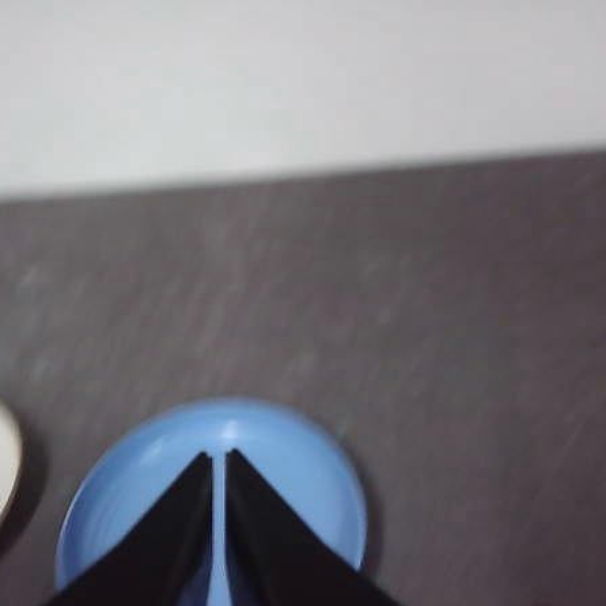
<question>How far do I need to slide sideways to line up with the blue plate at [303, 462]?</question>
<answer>About 6.1 centimetres right, I think.</answer>
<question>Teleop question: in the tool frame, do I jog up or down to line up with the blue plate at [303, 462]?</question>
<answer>Move the gripper down.</answer>
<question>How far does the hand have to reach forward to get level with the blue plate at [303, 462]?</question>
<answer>Approx. 26.2 centimetres.</answer>
